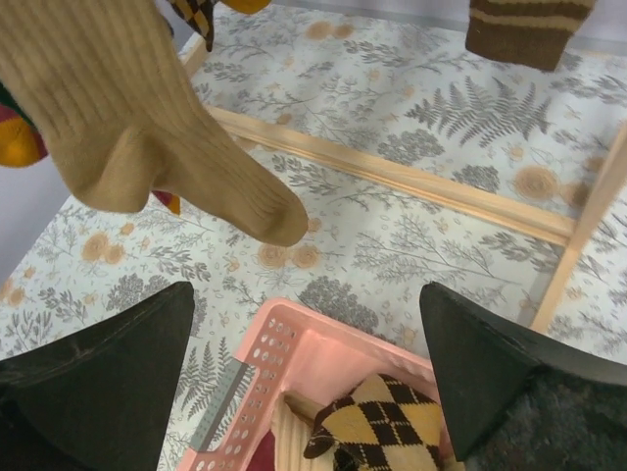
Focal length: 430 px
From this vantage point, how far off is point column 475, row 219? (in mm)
About 435 millimetres
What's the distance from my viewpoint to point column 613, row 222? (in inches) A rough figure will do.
About 16 inches
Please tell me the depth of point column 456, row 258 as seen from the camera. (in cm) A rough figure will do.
About 43 centimetres
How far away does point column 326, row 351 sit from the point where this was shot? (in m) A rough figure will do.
About 0.42 metres
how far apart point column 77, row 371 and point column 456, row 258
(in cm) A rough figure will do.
About 40 centimetres
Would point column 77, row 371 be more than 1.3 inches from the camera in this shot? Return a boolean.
True
